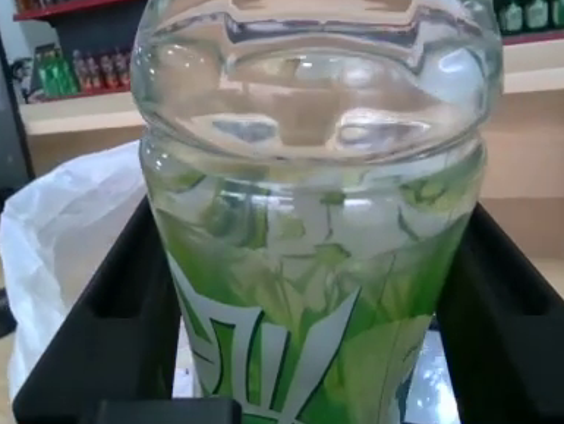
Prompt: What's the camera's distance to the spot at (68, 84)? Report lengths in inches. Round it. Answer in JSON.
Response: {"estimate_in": 90}

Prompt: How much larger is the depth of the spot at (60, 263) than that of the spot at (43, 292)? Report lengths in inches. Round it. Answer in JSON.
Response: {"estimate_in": 3}

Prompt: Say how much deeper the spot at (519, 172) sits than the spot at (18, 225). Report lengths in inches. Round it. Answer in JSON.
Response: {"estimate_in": 4}

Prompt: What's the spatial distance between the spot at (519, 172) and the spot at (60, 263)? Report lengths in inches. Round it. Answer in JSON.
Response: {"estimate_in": 22}

